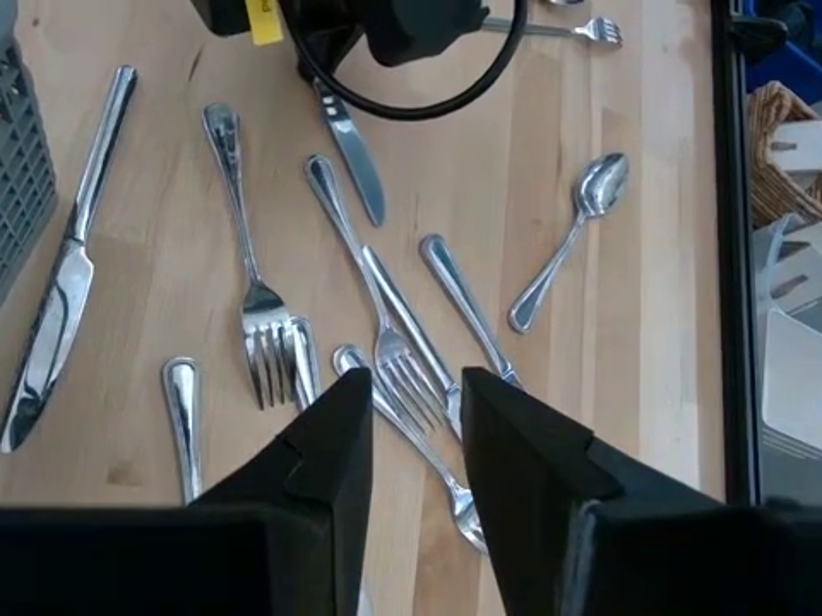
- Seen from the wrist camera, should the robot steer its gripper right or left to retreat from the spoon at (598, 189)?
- Left
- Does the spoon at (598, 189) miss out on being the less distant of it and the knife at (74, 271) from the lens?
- Yes
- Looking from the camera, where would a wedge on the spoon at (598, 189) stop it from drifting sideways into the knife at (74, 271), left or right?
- Left
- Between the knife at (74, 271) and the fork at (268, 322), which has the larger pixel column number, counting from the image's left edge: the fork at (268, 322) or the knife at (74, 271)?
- The fork
